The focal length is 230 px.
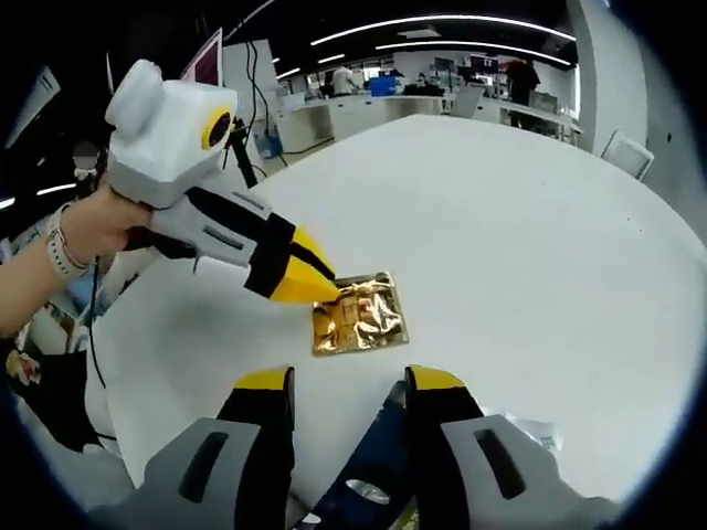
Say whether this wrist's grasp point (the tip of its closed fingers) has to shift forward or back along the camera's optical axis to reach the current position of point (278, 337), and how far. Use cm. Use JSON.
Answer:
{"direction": "forward", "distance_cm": 3.3}

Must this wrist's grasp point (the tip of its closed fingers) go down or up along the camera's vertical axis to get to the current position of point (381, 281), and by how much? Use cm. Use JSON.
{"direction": "up", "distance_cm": 4.4}

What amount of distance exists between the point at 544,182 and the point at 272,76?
4.258 m

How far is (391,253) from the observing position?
20.5 cm

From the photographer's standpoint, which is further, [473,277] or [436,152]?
[436,152]

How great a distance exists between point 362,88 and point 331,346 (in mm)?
4791

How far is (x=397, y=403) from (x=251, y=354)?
107mm

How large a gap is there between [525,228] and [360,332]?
0.668 ft

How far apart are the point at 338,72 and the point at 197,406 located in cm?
470.0

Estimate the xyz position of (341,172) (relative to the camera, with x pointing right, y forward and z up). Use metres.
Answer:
(-0.014, 0.370, 0.156)

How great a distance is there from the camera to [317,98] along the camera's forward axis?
3.108 meters

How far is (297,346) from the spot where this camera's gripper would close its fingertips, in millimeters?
54

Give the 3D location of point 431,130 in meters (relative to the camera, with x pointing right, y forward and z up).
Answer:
(0.219, 0.532, 0.368)

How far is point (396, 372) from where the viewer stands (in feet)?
0.420

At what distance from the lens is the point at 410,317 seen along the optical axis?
154mm

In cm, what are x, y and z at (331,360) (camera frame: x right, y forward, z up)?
(-1.2, 14.1, -6.0)

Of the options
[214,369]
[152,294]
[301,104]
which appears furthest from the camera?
[301,104]

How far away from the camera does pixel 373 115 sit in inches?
80.63

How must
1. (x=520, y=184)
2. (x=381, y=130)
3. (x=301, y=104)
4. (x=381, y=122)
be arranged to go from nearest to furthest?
(x=520, y=184) < (x=381, y=130) < (x=381, y=122) < (x=301, y=104)

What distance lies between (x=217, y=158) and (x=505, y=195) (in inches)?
12.45

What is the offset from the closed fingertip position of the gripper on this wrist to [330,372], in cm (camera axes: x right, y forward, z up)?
(-2.3, 0.7, -1.1)

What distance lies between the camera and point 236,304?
192 mm

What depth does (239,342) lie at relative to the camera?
161 mm

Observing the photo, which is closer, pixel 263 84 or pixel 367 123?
pixel 367 123

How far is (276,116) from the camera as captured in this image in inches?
110.39

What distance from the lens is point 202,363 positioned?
0.490 feet

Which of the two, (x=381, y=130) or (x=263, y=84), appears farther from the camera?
(x=263, y=84)
